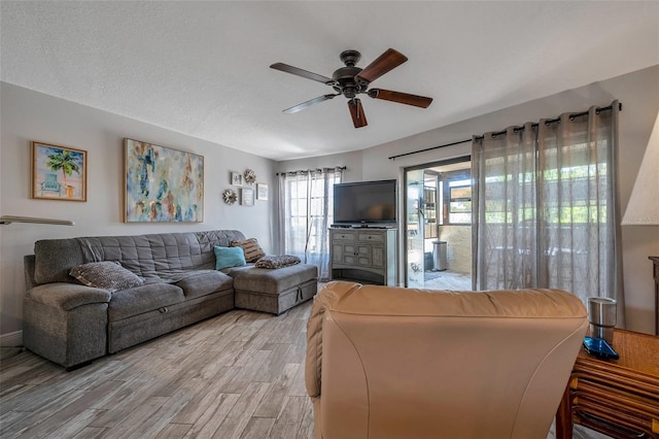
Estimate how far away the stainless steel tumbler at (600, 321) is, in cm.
119.2
